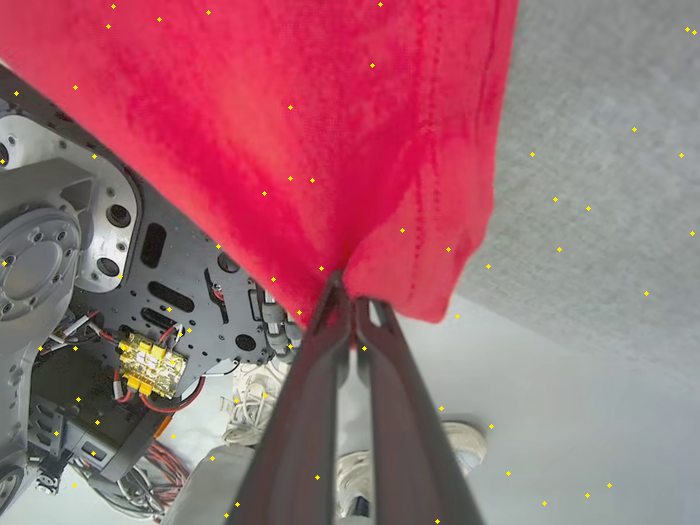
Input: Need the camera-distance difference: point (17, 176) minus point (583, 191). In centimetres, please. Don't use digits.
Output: eighteen centimetres
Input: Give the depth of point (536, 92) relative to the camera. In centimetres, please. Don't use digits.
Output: ten centimetres
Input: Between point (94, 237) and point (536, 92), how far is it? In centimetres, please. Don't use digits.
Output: thirty-four centimetres
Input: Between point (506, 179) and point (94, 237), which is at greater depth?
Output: point (94, 237)
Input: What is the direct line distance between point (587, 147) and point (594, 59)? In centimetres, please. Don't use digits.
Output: two centimetres
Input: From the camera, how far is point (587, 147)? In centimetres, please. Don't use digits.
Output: ten centimetres
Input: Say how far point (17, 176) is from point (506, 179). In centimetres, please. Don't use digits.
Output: thirty-seven centimetres
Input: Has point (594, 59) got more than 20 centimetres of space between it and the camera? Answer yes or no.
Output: no
